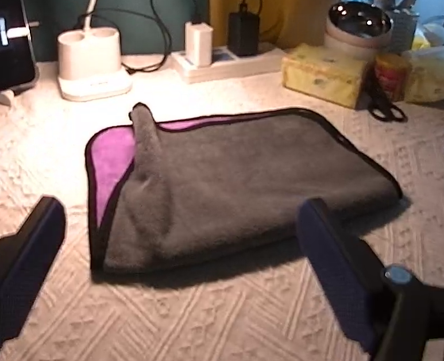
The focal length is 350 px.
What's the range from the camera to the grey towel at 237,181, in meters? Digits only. 0.334
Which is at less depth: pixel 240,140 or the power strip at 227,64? pixel 240,140
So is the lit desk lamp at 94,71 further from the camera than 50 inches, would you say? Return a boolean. False
